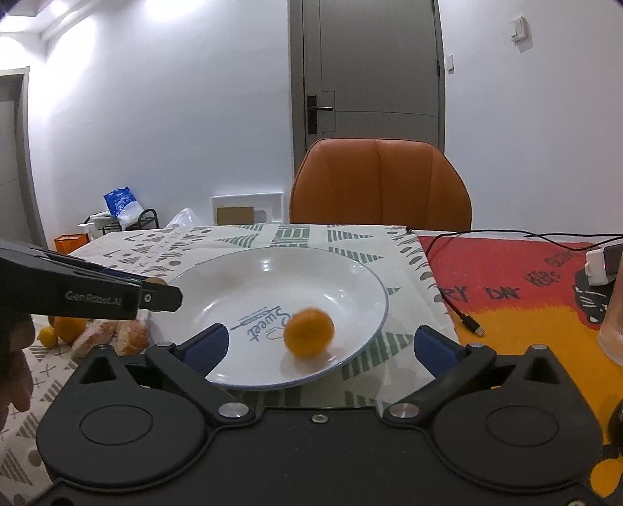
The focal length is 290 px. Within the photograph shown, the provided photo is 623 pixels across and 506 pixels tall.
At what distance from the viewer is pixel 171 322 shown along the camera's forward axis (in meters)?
0.230

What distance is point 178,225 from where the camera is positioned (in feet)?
5.186

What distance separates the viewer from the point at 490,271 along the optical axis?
0.351m

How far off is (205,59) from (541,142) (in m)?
1.777

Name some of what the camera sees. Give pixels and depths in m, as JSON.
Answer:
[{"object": "blurred orange fruit", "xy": [309, 332], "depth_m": 0.195}]

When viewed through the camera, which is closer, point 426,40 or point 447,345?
point 447,345

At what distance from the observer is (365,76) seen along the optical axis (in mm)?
1389

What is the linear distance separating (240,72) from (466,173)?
4.513 feet

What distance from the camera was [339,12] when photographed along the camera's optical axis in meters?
1.233

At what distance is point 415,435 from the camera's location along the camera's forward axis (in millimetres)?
48

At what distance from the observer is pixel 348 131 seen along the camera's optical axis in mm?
1525

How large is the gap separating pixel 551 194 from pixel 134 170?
226.6 cm

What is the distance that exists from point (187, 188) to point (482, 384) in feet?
6.346

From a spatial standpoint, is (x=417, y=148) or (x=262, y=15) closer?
(x=417, y=148)

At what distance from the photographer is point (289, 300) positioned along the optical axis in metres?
0.289

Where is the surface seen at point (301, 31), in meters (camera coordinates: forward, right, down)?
(1.295, -0.102, -1.295)

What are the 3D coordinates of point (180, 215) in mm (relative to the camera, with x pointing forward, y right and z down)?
(1611, -842, -256)

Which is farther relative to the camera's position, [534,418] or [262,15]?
[262,15]
